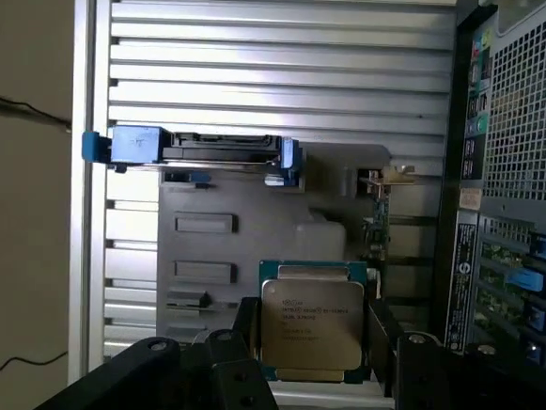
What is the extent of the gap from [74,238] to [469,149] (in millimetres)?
374

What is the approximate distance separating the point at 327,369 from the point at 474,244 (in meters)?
0.222

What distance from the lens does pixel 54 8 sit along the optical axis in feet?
3.946

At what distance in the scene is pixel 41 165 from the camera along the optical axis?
123.2 centimetres

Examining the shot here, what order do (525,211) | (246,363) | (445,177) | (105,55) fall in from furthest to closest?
(105,55)
(445,177)
(525,211)
(246,363)

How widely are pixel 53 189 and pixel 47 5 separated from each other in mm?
596

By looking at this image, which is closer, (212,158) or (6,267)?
(212,158)

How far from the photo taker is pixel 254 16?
1.132ft

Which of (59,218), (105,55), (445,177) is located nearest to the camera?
(445,177)

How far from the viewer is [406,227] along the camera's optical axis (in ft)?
1.148

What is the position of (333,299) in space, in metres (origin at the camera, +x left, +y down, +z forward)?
(-0.024, 0.037, 0.146)

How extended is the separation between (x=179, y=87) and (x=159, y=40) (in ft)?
0.160

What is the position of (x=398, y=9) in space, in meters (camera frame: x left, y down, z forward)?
(-0.116, -0.180, 0.334)

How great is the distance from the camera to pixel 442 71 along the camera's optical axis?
0.335 m

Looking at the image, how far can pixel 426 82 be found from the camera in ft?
1.105

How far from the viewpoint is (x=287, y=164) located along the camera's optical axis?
7.35 inches

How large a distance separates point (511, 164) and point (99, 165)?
35.2 centimetres

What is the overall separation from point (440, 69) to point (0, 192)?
4.627 ft

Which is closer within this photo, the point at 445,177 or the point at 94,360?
the point at 445,177

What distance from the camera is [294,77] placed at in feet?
1.136

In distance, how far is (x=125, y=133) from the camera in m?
0.197

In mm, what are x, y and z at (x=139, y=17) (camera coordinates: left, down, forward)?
(127, -179, 353)

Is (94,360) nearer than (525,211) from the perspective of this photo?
No
